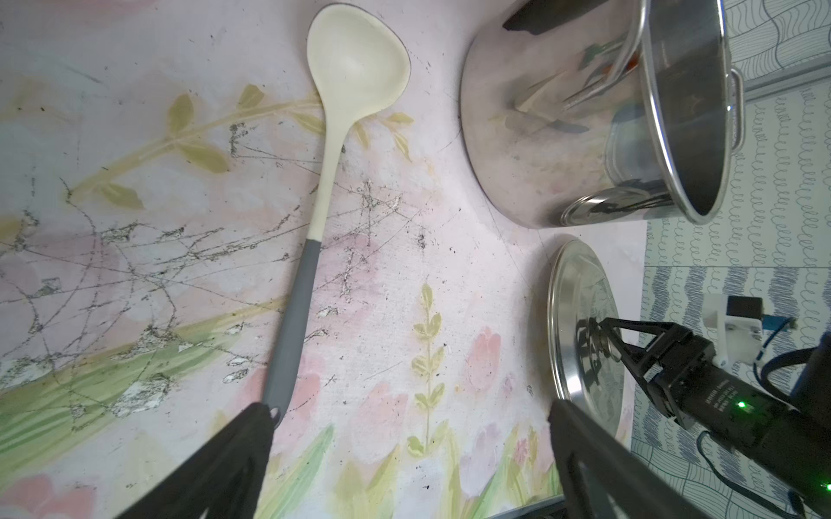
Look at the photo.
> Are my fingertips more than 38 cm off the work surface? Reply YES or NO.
NO
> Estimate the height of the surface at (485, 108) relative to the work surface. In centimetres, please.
4.3 cm
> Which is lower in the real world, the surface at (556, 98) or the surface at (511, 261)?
The surface at (511, 261)
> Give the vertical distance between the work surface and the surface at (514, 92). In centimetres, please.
7.7 cm
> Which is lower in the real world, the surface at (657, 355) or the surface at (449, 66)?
The surface at (449, 66)
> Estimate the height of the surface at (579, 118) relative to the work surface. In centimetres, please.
12.6 cm
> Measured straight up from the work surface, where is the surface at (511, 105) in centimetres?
7.2 cm
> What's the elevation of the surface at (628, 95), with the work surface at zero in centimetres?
16.0 cm
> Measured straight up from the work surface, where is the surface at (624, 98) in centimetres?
15.7 cm
